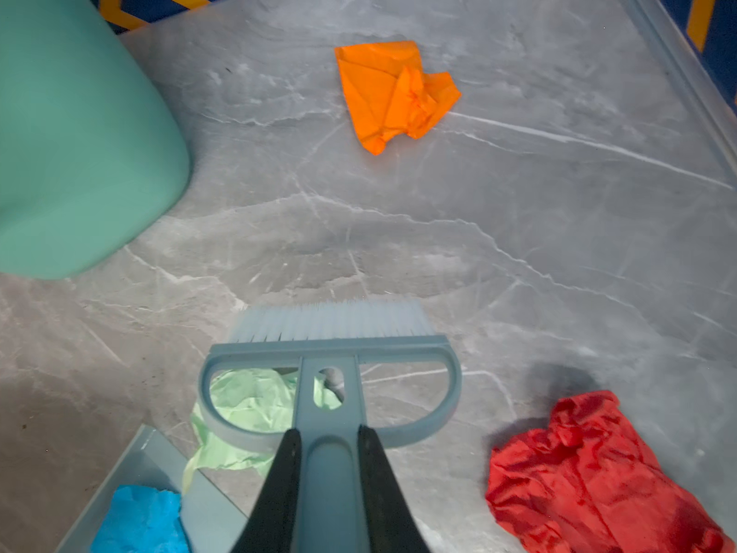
Where along the depth axis is the point at (312,208), counting from the camera? -> Around 26.5cm.
how far between the point at (328,209) and the point at (114,341) -> Around 21.2cm.
40cm — is the point at (114,341) closer than that to the camera? True or false? -> True.
Please tell me the depth of the point at (78,345) as seen from the camera. -> Around 24.3cm.
